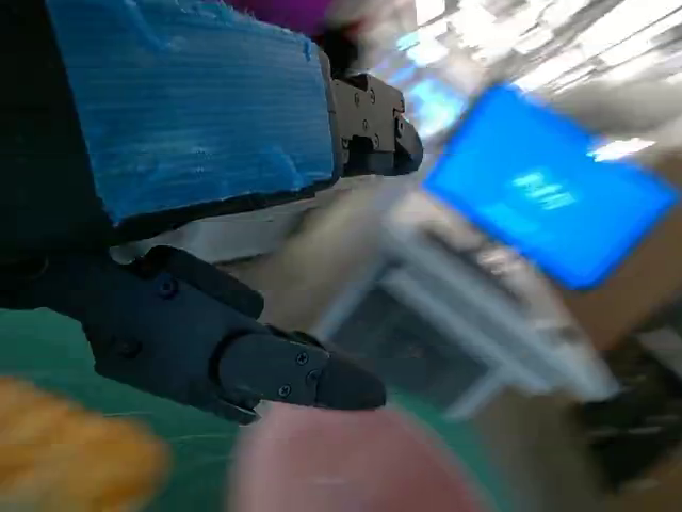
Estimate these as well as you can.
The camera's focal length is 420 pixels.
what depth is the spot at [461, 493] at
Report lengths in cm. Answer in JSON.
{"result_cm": 30}
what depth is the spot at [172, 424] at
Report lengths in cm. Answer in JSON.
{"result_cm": 30}
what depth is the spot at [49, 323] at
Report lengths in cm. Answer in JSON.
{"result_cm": 30}
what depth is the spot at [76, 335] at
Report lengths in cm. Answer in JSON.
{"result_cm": 31}
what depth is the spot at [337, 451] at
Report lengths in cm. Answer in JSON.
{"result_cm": 31}
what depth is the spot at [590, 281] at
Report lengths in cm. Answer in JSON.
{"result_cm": 115}
